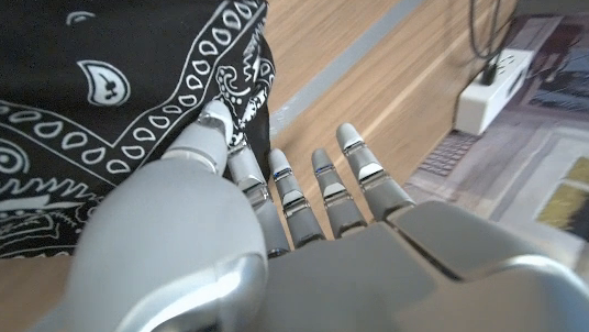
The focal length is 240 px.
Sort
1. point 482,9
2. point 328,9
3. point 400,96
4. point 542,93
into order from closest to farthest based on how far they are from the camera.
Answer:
point 328,9 < point 400,96 < point 482,9 < point 542,93

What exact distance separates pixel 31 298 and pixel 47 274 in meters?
0.019

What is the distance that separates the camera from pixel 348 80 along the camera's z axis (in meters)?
0.278

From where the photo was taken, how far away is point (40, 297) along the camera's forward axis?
154 millimetres

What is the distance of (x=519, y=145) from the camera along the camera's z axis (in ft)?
1.410

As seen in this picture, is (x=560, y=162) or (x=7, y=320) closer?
(x=7, y=320)

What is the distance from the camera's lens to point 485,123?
476 mm

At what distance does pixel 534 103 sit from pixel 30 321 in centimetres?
73.3

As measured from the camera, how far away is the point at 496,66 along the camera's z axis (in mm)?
443

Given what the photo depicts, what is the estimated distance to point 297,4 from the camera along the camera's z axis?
0.683 feet

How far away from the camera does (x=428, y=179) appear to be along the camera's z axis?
452 mm

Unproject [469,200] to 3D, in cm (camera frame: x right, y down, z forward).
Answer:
(26.2, 4.9, 38.3)

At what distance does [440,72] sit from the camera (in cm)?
40.2

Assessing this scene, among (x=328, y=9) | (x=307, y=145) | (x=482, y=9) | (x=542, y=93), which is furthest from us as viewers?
(x=542, y=93)

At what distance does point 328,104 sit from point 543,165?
355mm

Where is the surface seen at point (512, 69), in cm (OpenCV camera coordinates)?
(38.0, -15.3, 46.4)

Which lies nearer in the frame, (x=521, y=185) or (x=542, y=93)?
(x=521, y=185)

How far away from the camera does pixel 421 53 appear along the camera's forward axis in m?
0.350

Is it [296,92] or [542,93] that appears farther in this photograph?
[542,93]

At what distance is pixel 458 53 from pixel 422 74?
0.334 feet

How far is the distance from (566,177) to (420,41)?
266mm

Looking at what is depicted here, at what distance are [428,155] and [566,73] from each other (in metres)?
0.279

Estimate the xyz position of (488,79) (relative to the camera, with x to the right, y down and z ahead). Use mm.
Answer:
(331, -135, 451)
